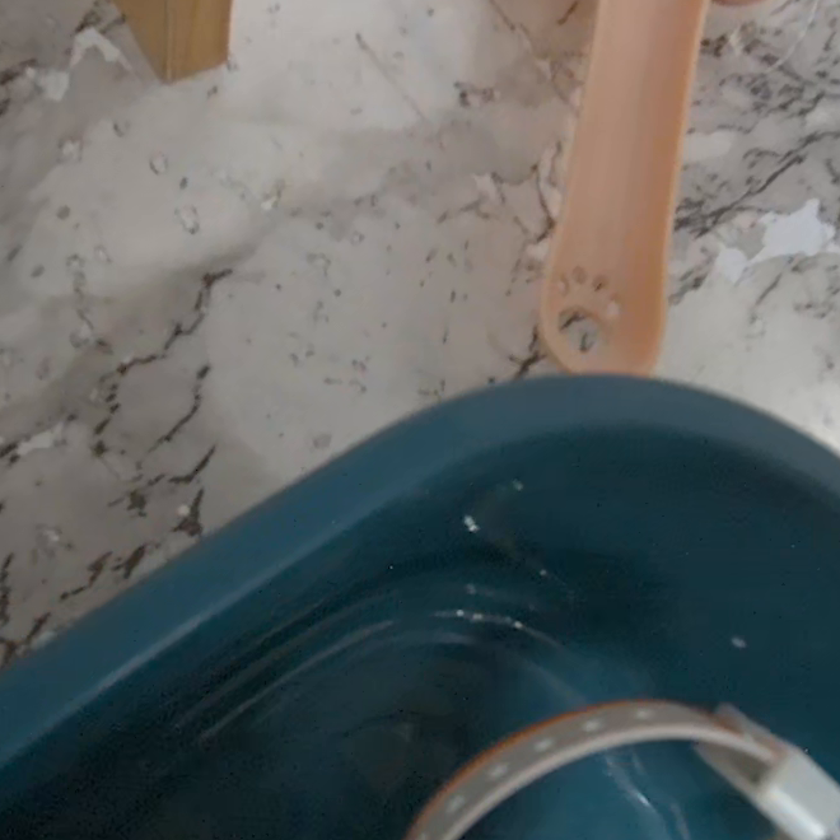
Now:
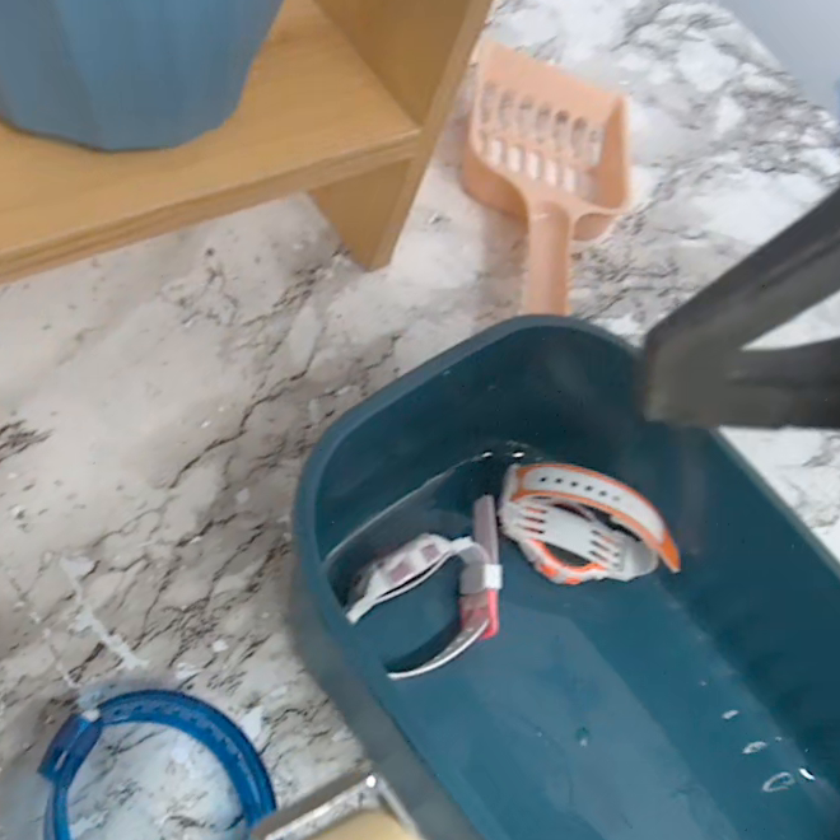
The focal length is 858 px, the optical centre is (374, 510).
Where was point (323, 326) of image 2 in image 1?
[13, 243]
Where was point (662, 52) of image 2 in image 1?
out of view
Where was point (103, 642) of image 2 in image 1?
out of view
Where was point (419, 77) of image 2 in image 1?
out of view
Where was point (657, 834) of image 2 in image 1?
out of view
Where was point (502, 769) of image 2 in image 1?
out of view
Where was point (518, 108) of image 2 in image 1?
out of view
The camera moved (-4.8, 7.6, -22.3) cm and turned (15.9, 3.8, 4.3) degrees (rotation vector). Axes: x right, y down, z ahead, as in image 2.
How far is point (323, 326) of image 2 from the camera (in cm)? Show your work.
Same point in image 1: (13, 243)
Lens distortion: small, but non-square pixels can throw off triangulation
Depth ≈ 36.3 cm
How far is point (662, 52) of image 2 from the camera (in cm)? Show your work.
Same point in image 1: out of view, so can't triangulate
Depth ≈ 55.2 cm
